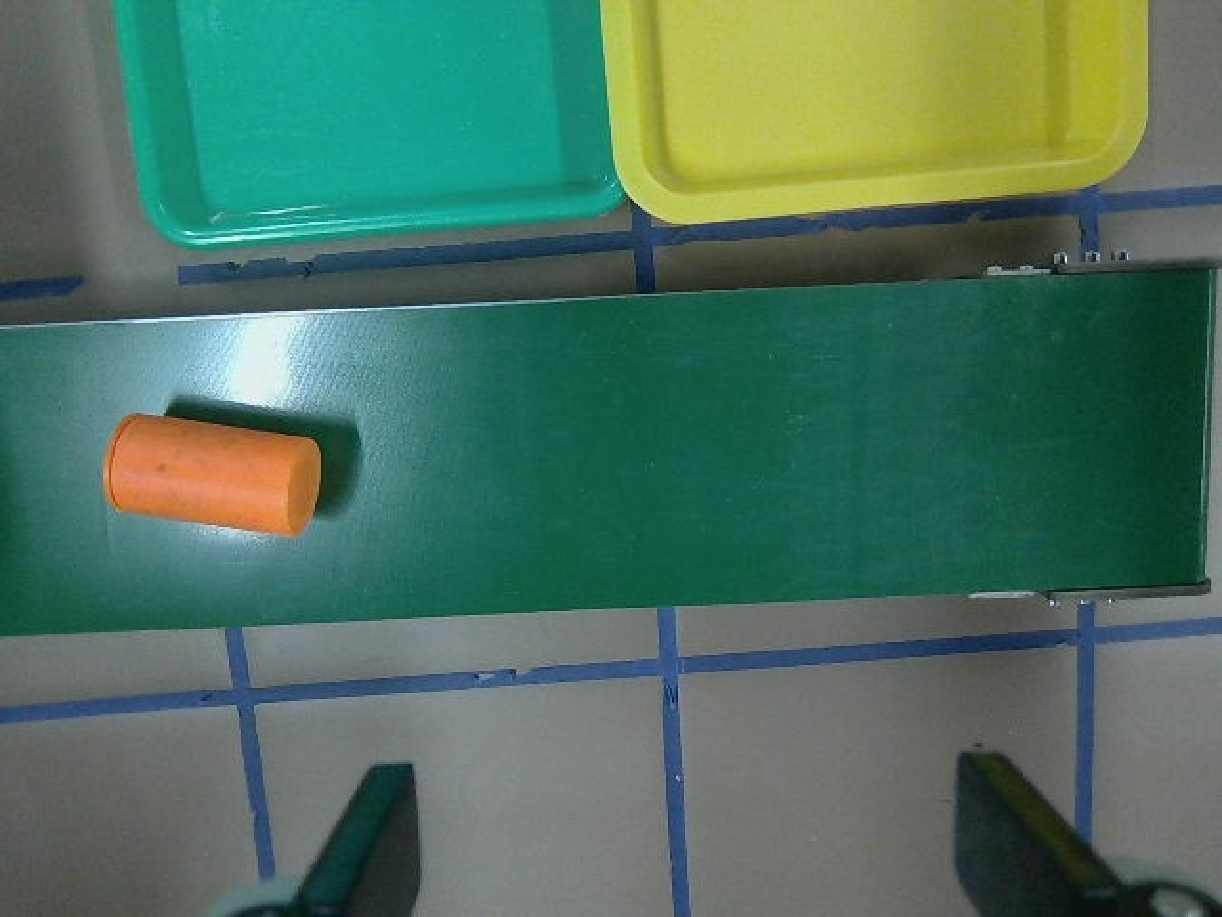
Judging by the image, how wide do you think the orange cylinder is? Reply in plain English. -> The orange cylinder measures 2 inches across.
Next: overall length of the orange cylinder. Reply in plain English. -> The span of the orange cylinder along its longest direction is 4 inches.
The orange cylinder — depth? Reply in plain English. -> The distance between the lens and the orange cylinder is 16 inches.
